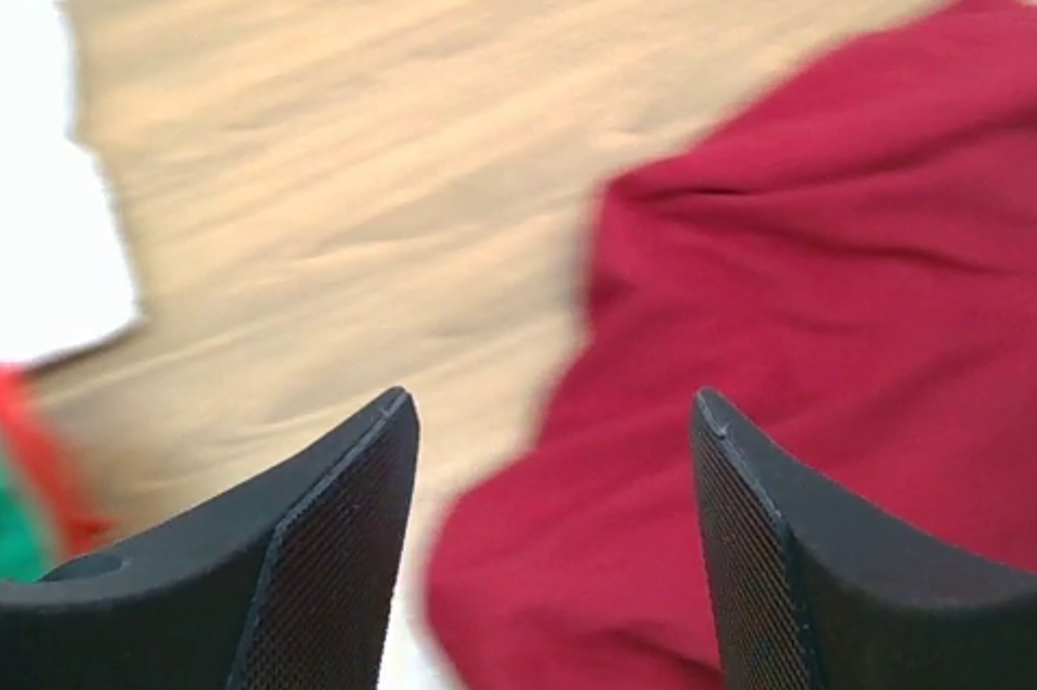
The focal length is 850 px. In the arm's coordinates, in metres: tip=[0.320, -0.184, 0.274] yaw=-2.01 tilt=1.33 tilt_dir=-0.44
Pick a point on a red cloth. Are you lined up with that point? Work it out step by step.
Red cloth: pixel (923, 259)
Going straight down, the gripper lands at: (565, 579)
Error right in the image ≈ 0.181 m
Error up in the image ≈ 0.162 m
Image right, in the arm's axes = (cos(yaw), sin(yaw)) = (cos(-2.01), sin(-2.01)) = (-0.425, -0.905)
Image up, in the arm's axes = (-sin(yaw), cos(yaw)) = (0.905, -0.425)
Move = error right · image right + error up · image up = 0.181 · (-0.425, -0.905) + 0.162 · (0.905, -0.425) = (0.070, -0.233) m
Goal = tip + move = (0.320, -0.184) + (0.070, -0.233) = (0.390, -0.417) m
Distance to move = √(0.070² + (-0.233)²) = 0.243 m
Lined up (within 0.02 m)? 0.243 ≥ 0.02, so no
